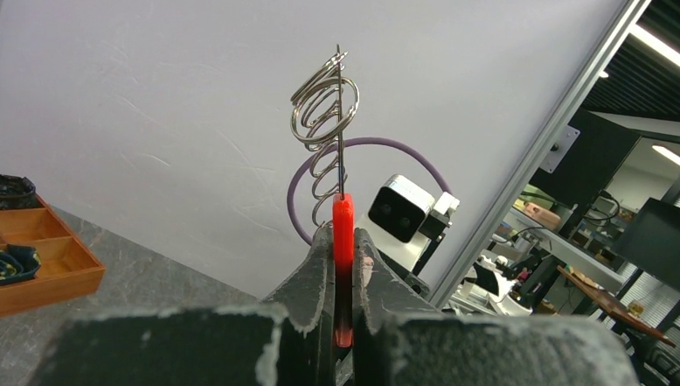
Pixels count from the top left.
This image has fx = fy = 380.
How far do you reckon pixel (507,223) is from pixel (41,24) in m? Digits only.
1.12
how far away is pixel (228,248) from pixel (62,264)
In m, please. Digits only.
0.28
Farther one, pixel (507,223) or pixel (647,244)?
pixel (647,244)
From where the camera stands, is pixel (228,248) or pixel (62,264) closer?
pixel (62,264)
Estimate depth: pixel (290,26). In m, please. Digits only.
0.69
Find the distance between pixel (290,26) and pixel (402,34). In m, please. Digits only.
0.21
